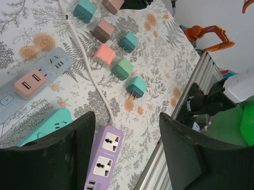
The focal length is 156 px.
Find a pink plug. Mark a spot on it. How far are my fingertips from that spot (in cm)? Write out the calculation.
Where the fingertips would meet: at (126, 115), depth ≈ 14.9 cm
Pink plug: at (31, 84), depth ≈ 22.9 cm
Forward = object depth - fingertip depth = 22.9 - 14.9 = 8.0 cm
Right of the fingertips ≈ -14.1 cm
Down from the fingertips ≈ -3.5 cm
Distance = √(forward² + right² + down²) = √(8.0² + (-14.1)² + (-3.5)²) = 16.6 cm
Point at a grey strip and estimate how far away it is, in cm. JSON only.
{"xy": [60, 63], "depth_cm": 30.4}
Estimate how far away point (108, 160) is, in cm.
31.4
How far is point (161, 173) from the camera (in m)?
0.421
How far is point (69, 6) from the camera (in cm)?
37.0
